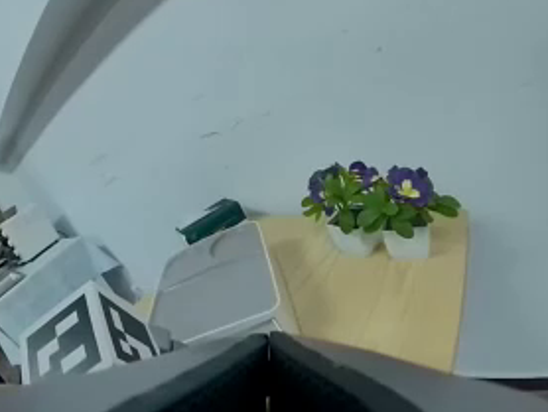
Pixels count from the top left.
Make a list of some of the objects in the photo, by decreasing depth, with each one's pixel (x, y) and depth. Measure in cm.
dark green object: [223, 213]; 69.9 cm
purple potted flower: [336, 196]; 43.8 cm
clear plastic container: [223, 284]; 41.2 cm
purple potted flower: [401, 206]; 35.5 cm

